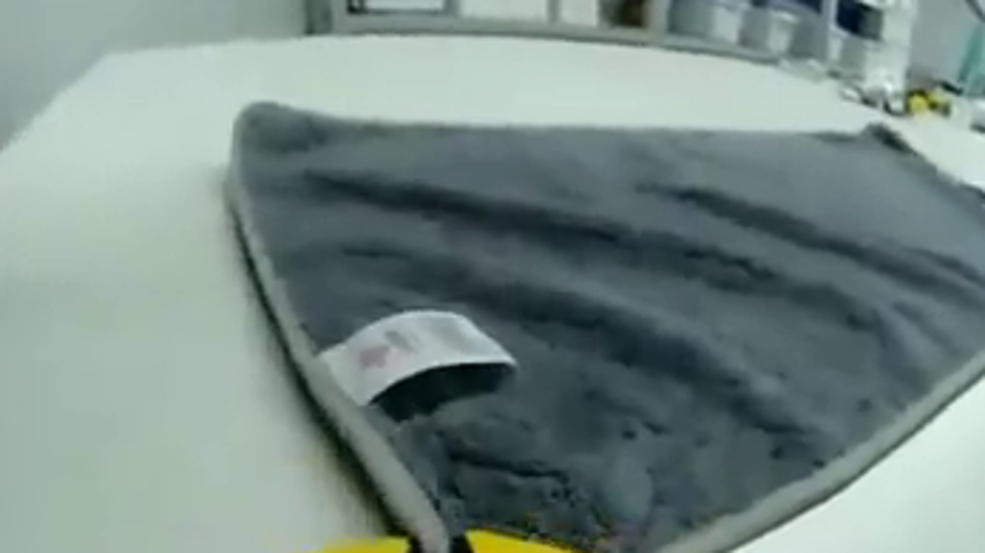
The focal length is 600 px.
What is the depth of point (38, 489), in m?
0.126
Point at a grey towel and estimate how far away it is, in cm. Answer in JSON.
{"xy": [671, 287], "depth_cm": 23.4}
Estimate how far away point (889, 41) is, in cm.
342.7
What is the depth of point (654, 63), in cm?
97.6
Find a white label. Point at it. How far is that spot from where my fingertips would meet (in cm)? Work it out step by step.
Where the fingertips would meet: pixel (413, 501), depth ≈ 12.4 cm
White label: pixel (415, 355), depth ≈ 16.7 cm
Ahead = object depth - fingertip depth = 16.7 - 12.4 = 4.3 cm
Right of the fingertips ≈ 0.0 cm
Down from the fingertips ≈ -2.6 cm
Straight-line distance = sqrt(ahead^2 + right^2 + down^2) = sqrt(4.3^2 + 0.0^2 + (-2.6)^2) = 5.0 cm
